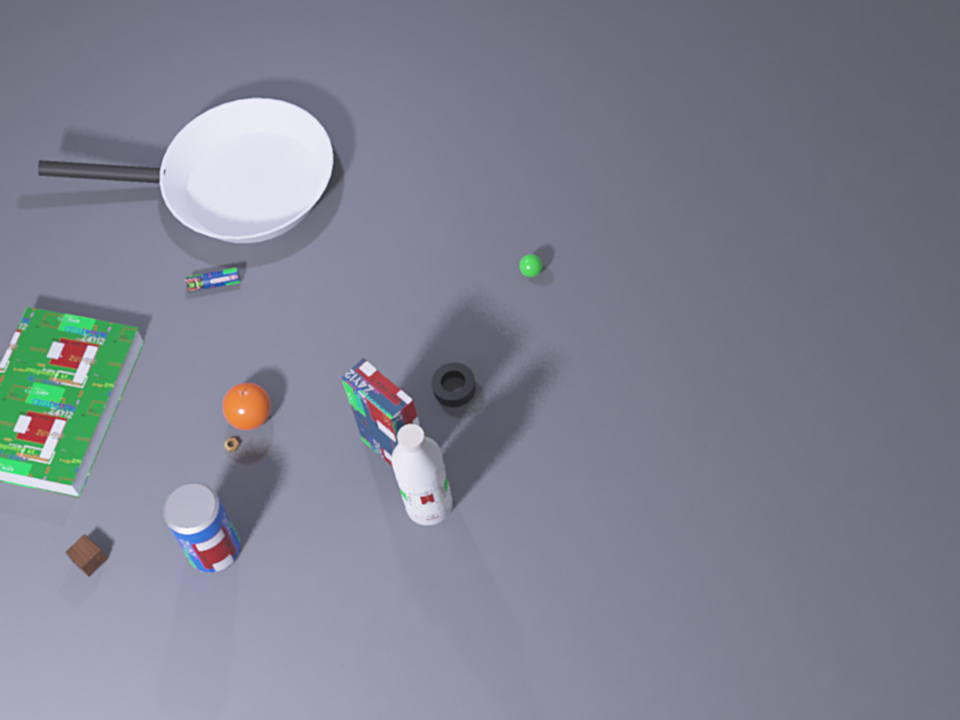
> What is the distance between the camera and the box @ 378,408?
1.92 m
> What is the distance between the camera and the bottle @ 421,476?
1.90 m
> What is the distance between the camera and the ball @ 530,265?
2.16 m
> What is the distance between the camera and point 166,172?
2.28 m
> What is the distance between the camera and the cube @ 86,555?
2.00 m
